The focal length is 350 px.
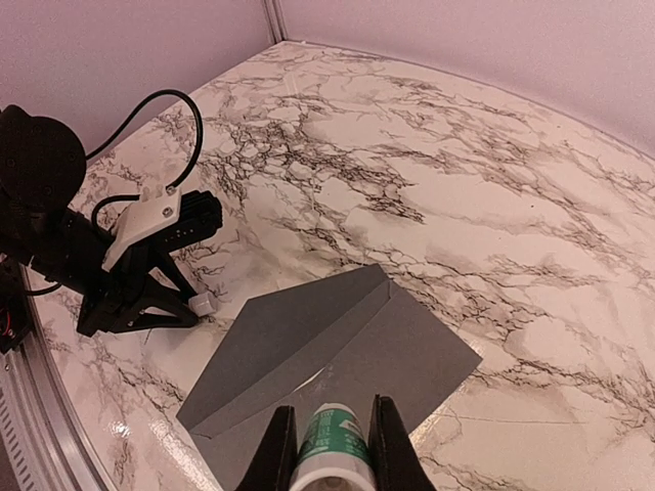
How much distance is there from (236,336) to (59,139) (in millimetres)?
194

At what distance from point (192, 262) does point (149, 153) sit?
10.71 inches

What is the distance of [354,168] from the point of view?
0.41 metres

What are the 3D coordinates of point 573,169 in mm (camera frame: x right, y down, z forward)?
(317, -92, 355)

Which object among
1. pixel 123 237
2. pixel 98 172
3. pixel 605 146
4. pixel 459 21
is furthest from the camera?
pixel 98 172

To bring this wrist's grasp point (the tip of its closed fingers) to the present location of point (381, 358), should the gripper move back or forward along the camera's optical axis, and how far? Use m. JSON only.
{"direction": "forward", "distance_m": 0.170}

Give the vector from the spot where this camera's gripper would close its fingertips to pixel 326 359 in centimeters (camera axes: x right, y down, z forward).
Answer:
(0.5, 4.1, 17.8)

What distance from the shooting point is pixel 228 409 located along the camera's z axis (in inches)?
10.11

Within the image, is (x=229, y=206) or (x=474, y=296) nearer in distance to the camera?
(x=474, y=296)

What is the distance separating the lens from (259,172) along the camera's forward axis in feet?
1.43

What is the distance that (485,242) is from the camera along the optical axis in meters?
0.32

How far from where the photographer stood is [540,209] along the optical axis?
0.33 meters

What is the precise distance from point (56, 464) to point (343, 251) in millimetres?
370

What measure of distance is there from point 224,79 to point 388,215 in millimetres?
502

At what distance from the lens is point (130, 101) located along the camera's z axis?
1.992 ft

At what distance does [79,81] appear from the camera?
50.3 centimetres

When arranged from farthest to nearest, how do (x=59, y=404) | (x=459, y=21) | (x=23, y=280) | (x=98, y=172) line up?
(x=98, y=172)
(x=459, y=21)
(x=23, y=280)
(x=59, y=404)

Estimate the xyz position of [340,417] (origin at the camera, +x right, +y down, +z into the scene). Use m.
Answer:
(0.005, 0.045, 0.084)

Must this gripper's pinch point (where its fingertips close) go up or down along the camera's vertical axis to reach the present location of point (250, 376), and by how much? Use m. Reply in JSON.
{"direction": "down", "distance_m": 0.057}

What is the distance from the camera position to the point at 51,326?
0.34 m

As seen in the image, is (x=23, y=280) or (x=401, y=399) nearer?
(x=401, y=399)

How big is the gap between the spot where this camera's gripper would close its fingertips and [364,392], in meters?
0.17

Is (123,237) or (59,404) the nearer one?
(123,237)

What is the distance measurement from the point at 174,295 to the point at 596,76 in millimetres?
622

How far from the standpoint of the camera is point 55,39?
16.83 inches

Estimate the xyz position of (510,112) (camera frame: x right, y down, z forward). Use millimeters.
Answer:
(280, -192, 442)

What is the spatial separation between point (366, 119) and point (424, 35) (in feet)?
0.81
